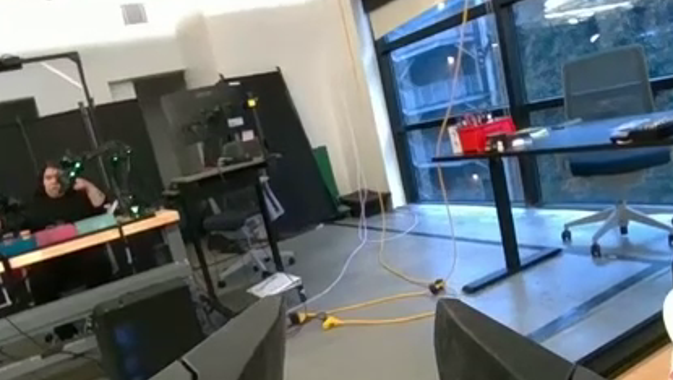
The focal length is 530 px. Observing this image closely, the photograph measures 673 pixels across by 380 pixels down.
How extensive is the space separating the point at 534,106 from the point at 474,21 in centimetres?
84.9

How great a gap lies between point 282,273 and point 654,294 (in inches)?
85.81

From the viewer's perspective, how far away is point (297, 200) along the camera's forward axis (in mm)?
5144

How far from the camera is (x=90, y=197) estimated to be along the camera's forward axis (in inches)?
114.31

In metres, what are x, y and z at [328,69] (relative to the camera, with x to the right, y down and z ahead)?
(-0.089, -1.153, 5.160)

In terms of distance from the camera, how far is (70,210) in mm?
2848

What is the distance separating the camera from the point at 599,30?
3660mm

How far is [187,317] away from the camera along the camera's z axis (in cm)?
258.9

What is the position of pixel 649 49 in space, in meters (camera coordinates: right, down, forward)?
(1.949, -0.869, 3.431)

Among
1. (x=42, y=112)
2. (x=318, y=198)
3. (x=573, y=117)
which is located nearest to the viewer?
(x=573, y=117)

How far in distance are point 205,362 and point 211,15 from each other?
17.140 ft

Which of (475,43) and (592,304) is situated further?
(475,43)

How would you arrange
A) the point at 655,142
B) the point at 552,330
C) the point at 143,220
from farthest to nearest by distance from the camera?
1. the point at 143,220
2. the point at 552,330
3. the point at 655,142

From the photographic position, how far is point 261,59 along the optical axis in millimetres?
5035

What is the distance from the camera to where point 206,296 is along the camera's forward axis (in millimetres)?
3149

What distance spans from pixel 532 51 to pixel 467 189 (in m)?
1.268

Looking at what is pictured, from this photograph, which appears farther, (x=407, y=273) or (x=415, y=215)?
(x=415, y=215)

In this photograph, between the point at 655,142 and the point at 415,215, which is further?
the point at 415,215

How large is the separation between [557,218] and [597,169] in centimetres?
103.3

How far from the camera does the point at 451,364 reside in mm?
94

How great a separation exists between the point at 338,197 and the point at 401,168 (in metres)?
0.697

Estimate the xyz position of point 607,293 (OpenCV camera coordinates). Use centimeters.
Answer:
(130.4, 50.1, 256.3)

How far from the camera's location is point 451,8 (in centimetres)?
448.7
